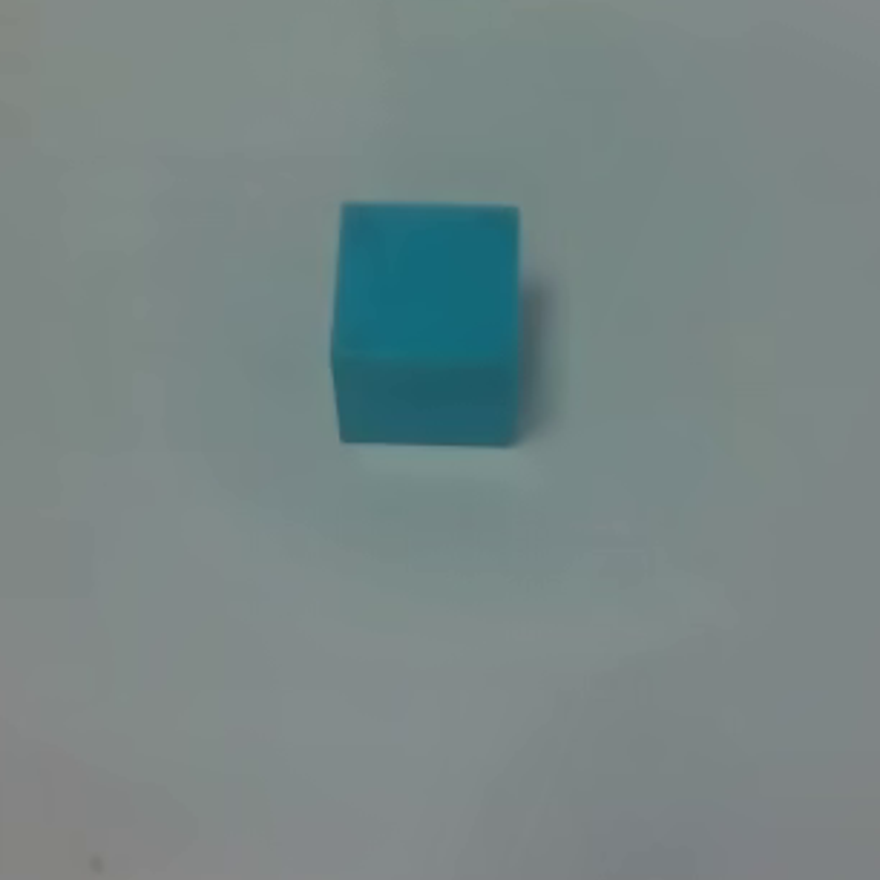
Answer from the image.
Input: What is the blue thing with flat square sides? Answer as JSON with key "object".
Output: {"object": "cube"}
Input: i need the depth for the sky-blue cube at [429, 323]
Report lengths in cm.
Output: 37.5 centimeters
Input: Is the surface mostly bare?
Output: Yes, mostly bare.
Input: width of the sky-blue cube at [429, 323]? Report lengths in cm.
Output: 4.0 centimeters
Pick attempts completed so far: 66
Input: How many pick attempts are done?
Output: 66 pick attempts have been completed so far.
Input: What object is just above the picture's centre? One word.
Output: Cube
